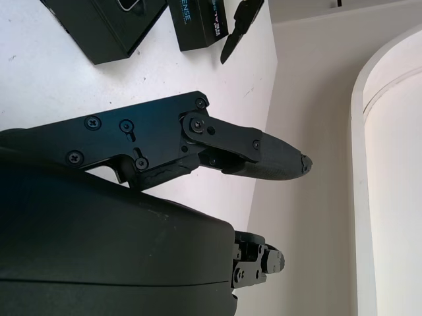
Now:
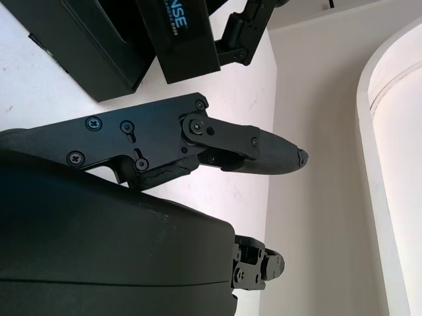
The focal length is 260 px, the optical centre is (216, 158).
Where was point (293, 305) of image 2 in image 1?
[270, 289]
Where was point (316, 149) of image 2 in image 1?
[308, 144]
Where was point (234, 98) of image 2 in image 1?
[230, 83]
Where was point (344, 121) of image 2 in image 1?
[338, 119]
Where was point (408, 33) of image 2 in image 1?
[408, 38]
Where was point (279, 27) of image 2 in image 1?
[283, 22]
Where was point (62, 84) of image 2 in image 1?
[62, 43]
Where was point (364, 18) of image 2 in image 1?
[370, 20]
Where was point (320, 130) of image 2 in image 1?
[313, 125]
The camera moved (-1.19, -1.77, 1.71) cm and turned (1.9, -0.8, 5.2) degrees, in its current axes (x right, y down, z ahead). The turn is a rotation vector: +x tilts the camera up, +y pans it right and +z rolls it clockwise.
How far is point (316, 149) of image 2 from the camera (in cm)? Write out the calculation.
Match in image 1: (308, 144)
Lens distortion: small
Without the rotation = (308, 144) rotated by (-1.9, 0.8, -5.2) degrees = (311, 144)
Disparity in x = 311 - 316 = -5 px, too small to triangulate
Depth by eye ≈ 85.2 cm
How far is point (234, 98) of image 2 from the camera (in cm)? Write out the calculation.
Match in image 1: (230, 83)
Lens distortion: small
Without the rotation = (230, 83) rotated by (-1.9, 0.8, -5.2) degrees = (227, 91)
Disparity in x = 227 - 234 = -7 px, too small to triangulate
Depth by eye ≈ 50.8 cm
